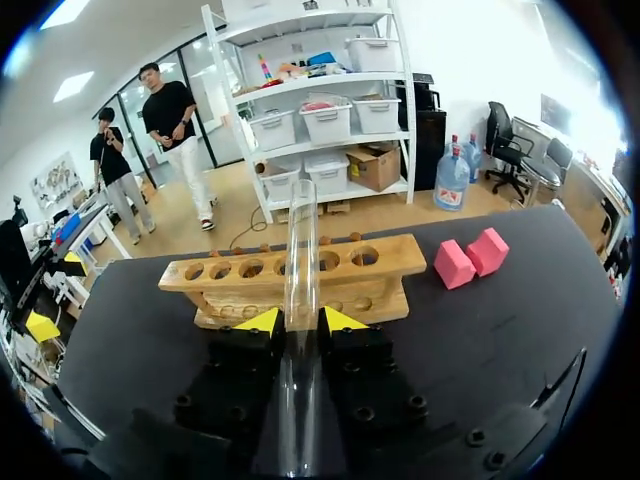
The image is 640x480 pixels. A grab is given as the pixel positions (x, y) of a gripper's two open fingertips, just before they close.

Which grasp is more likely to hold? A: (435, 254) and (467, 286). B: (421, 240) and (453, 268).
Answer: A

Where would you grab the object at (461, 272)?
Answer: [[428, 255], [479, 282]]

